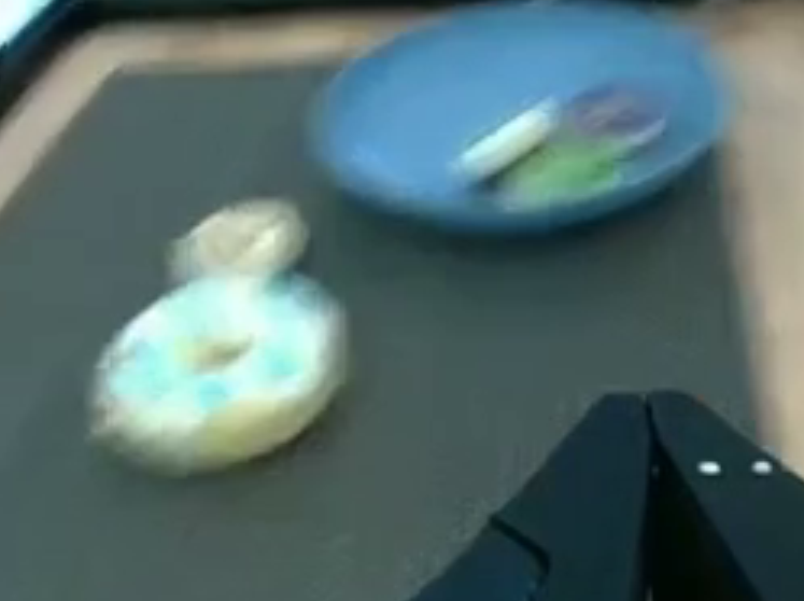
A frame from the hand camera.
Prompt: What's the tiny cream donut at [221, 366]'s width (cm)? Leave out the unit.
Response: 8.6

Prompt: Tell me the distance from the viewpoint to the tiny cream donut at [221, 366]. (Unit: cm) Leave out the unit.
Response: 37.3

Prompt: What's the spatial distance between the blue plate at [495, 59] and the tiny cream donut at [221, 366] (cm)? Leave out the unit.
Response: 27.7

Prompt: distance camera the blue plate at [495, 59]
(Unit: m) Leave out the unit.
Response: 0.589

